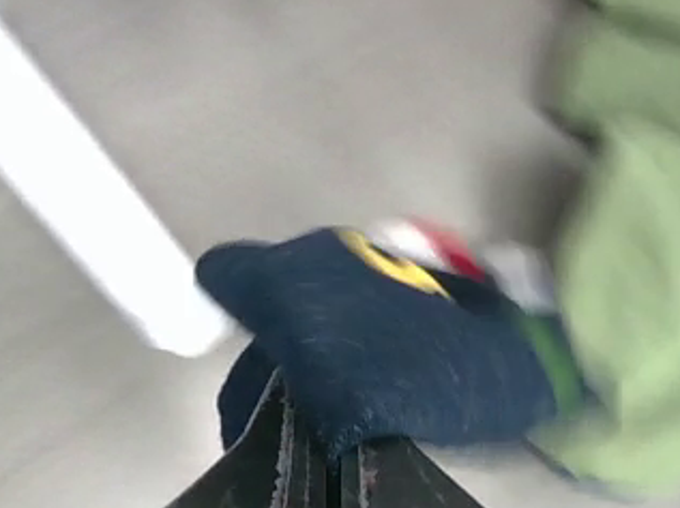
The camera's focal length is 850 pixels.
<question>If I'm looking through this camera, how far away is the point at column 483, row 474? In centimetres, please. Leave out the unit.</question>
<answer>39.1</answer>
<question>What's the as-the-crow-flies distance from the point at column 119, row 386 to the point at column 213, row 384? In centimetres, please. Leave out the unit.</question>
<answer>4.0</answer>
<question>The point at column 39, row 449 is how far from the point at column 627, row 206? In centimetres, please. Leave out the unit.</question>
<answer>26.5</answer>
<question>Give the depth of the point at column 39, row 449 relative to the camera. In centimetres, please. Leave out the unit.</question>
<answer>34.4</answer>
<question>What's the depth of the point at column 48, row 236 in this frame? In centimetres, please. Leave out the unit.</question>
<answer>35.5</answer>
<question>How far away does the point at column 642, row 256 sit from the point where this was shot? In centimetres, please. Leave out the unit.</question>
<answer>36.0</answer>
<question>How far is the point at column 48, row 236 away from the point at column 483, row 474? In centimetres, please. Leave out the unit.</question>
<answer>22.3</answer>
